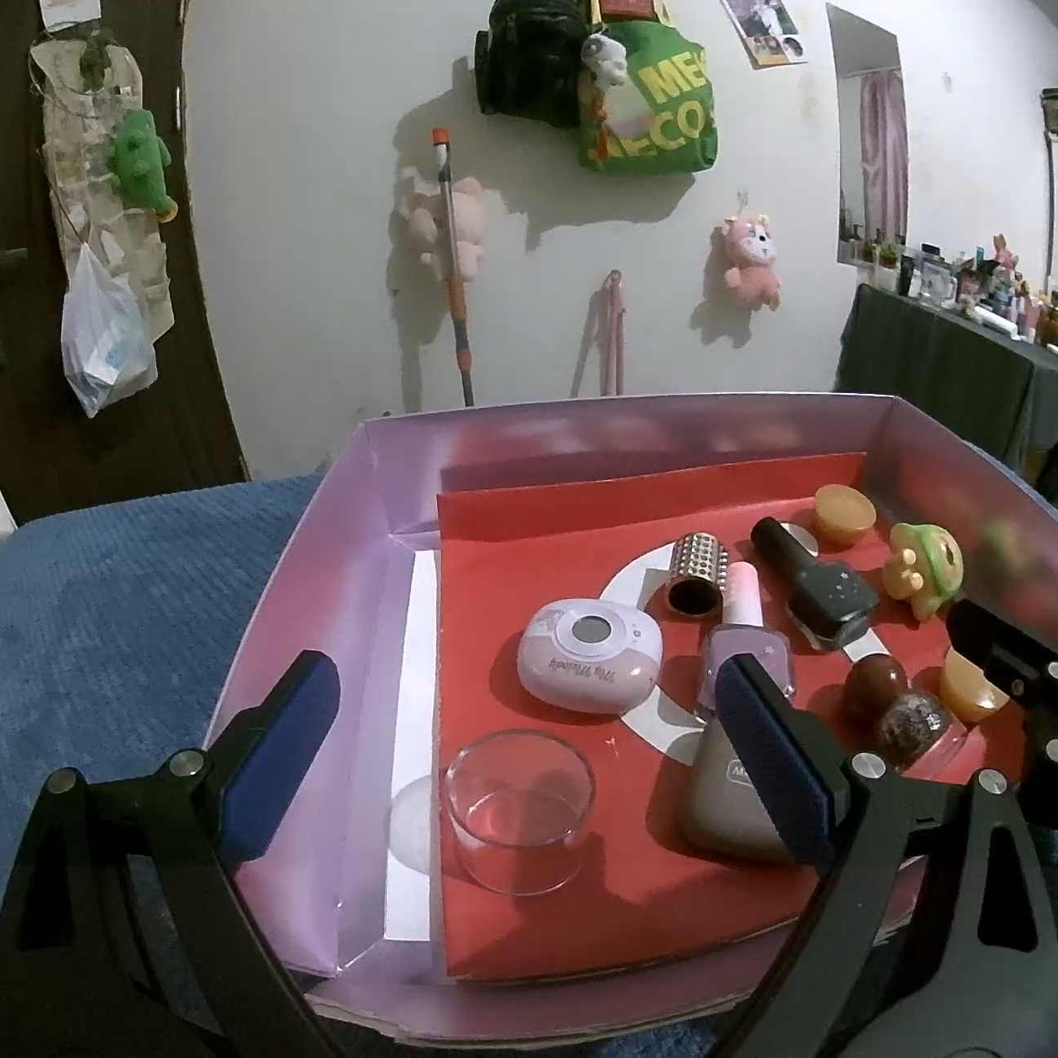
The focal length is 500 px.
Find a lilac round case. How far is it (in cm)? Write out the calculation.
Pixel: (590, 656)
Endpoints: (519, 648), (661, 663)
Span in pixels = √((661 − 519)² + (663 − 648)²) = 143 px
Actual span ≈ 5.0 cm
Distance = focal length × actual span ÷ span in pixels = 500 × 5.0 ÷ 143 = 17.5 cm
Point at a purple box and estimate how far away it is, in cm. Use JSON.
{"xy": [301, 619], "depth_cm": 14.8}
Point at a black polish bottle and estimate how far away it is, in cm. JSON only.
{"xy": [822, 587], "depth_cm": 18.6}
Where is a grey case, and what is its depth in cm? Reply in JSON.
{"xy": [716, 815], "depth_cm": 11.6}
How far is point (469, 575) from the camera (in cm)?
23.6
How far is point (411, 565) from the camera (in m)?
0.25
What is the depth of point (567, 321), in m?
1.19
